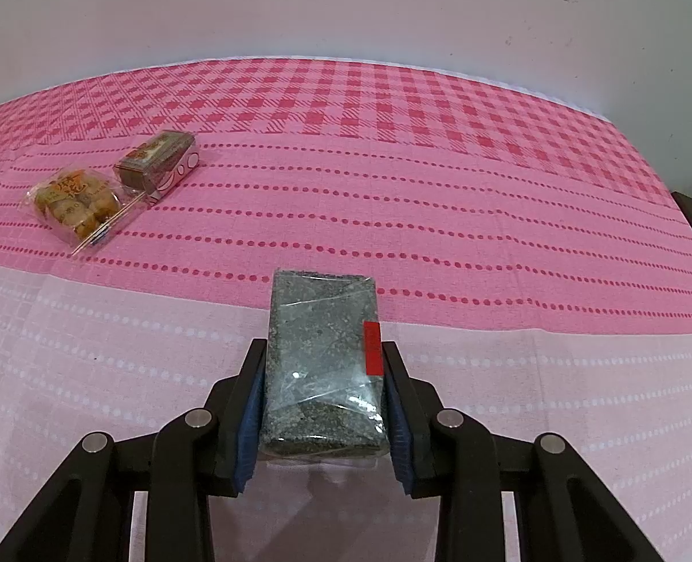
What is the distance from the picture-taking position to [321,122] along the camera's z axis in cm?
22.8

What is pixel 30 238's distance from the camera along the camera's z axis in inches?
5.91

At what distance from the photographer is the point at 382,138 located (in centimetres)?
22.0

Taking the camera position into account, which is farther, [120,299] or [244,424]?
[120,299]

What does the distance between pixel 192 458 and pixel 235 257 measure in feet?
0.345

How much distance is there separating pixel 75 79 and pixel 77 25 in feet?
0.266

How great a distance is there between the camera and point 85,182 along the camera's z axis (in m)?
0.154

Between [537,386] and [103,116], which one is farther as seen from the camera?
[103,116]

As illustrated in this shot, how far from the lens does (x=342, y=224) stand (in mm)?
169

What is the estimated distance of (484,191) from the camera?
195 millimetres

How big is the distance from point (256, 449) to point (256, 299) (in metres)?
0.071

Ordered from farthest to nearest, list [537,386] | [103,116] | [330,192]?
1. [103,116]
2. [330,192]
3. [537,386]

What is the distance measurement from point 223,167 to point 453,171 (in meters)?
0.140

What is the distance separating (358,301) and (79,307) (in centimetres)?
12.7

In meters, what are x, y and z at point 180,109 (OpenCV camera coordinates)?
(-0.132, -0.138, 0.239)

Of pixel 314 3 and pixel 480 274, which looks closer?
pixel 480 274

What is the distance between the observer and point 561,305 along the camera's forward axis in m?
0.149

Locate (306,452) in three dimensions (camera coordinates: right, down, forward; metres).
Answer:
(-0.010, 0.046, 0.086)

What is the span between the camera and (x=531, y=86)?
316 mm

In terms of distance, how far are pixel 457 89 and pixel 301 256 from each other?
0.252 m

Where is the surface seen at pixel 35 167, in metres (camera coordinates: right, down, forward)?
(-0.251, -0.089, 0.193)

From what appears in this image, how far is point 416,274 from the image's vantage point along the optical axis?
15.4 centimetres

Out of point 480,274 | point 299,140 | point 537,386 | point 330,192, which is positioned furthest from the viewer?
point 299,140
